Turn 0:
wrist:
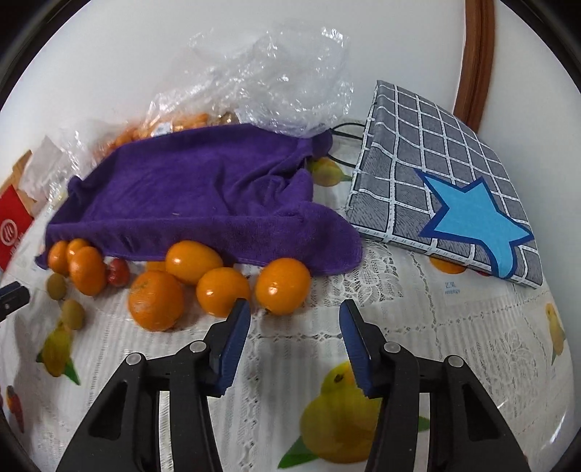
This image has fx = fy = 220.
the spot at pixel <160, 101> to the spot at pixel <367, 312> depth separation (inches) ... 7
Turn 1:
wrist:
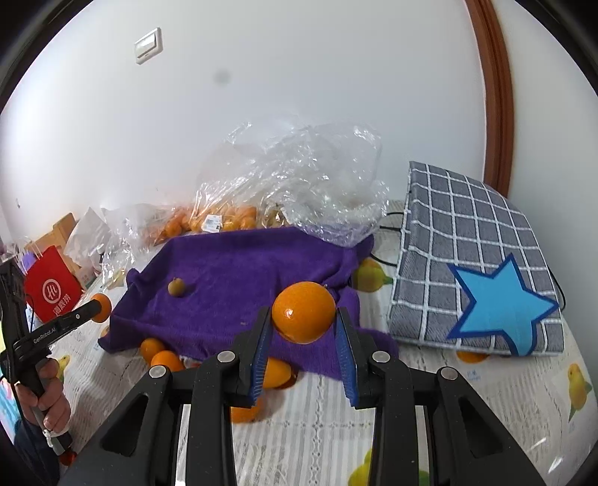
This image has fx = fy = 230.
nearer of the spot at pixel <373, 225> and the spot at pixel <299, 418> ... spot at pixel <299, 418>
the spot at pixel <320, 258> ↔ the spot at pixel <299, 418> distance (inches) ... 9
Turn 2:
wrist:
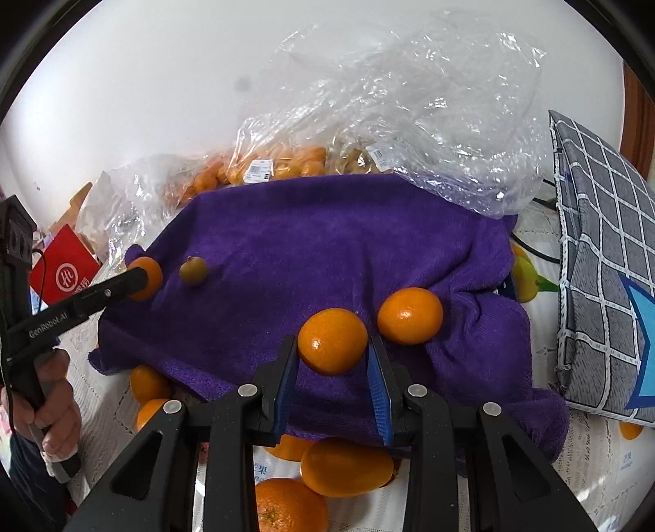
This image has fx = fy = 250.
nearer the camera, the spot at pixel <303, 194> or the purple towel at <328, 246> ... purple towel at <328, 246>
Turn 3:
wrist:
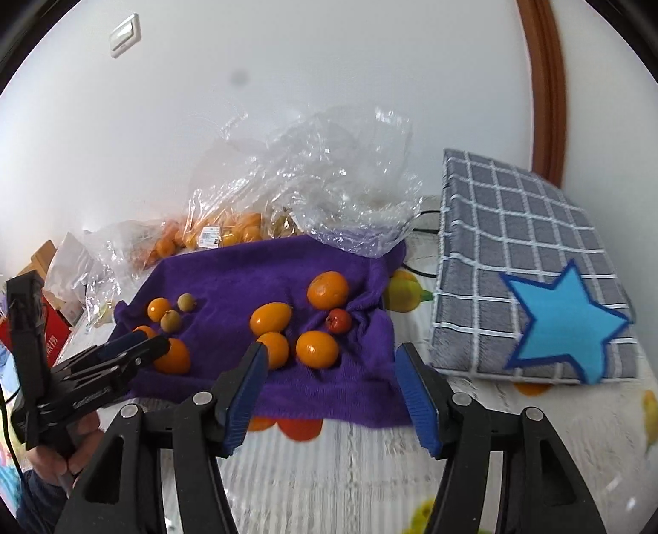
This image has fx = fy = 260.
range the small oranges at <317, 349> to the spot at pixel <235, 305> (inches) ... 6
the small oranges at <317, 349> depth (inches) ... 8
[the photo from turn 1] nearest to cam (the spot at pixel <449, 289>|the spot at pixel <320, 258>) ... spot at pixel <449, 289>
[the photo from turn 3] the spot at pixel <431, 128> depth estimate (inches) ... 16
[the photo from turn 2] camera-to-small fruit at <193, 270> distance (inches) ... 8
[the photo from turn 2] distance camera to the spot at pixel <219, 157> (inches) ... 15
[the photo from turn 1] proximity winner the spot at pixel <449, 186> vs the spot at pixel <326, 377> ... spot at pixel <326, 377>
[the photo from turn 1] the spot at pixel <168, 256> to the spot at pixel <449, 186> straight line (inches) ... 20
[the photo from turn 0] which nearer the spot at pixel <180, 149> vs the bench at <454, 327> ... bench at <454, 327>
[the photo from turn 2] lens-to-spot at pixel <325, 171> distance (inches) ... 11
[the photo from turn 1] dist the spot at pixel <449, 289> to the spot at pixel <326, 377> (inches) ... 7
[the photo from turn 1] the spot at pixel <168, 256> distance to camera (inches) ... 15
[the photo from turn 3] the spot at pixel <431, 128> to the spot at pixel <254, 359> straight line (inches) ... 19
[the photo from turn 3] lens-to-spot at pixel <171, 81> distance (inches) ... 14
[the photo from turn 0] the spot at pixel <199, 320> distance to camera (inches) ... 5
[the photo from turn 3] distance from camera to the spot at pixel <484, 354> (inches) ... 7
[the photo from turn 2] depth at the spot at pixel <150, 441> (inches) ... 2
